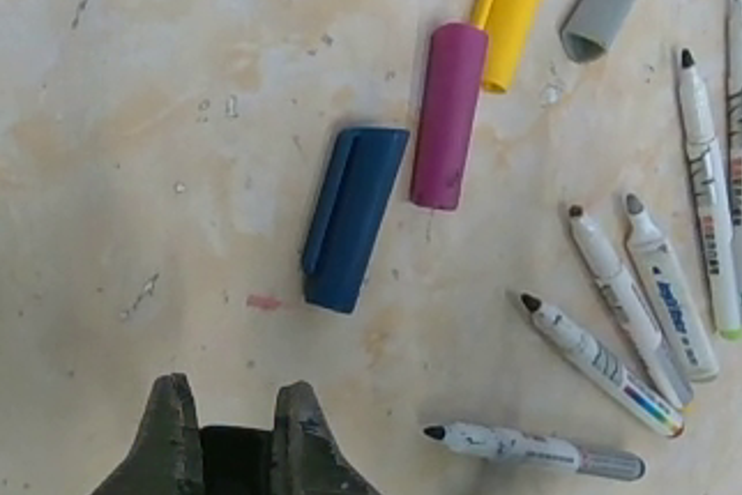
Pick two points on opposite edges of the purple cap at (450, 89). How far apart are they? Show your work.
Real span ≈ 4.1 cm
Opposite edges: (429, 205), (462, 24)
Apparent span = √((462 − 429)² + (205 − 24)²) = 184 px
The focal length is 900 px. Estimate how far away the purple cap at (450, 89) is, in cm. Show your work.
Depth = focal length × real span ÷ apparent span = 900 × 4.1 ÷ 184 = 20.1 cm
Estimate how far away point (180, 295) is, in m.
0.175
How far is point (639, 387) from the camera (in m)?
0.303
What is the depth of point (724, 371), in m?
0.382
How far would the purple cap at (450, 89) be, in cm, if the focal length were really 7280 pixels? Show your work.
Depth = focal length × real span ÷ apparent span = 7280 × 4.1 ÷ 184 = 162.2 cm
